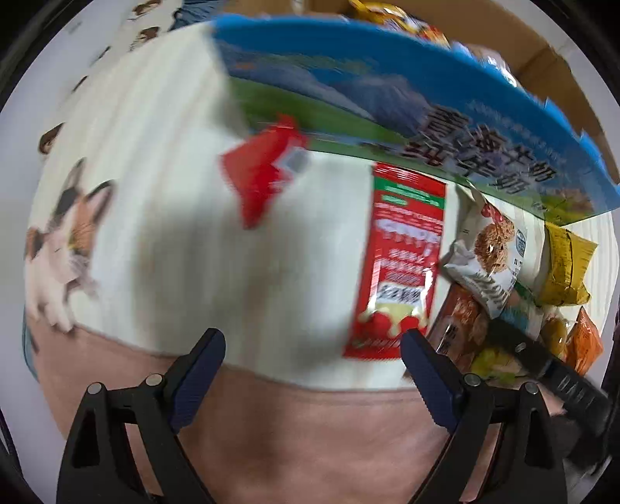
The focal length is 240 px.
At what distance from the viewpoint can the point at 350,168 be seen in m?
0.144

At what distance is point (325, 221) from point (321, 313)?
55 millimetres

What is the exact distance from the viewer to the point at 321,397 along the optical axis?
13.9cm

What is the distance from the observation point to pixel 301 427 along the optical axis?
139 mm

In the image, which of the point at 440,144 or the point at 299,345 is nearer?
the point at 440,144

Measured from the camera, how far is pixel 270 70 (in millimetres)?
76

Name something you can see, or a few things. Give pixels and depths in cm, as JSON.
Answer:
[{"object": "blue-and-green printed box", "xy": [387, 97], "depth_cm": 8.3}]

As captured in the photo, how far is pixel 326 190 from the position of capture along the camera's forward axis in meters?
0.143

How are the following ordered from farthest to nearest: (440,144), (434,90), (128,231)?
(128,231) > (440,144) > (434,90)

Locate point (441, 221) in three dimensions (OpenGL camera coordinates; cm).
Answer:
(8.9, 2.8, -14.5)

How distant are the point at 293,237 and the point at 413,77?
0.351 feet

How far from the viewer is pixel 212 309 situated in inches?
5.34

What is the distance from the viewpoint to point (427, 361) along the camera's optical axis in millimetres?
76

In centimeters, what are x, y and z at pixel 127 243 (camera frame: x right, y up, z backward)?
(-12.9, 1.3, -13.0)

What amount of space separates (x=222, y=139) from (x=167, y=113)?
0.202ft

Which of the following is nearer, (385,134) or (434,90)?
(434,90)

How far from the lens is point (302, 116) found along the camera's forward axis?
10.9 centimetres

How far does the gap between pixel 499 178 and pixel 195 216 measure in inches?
7.98
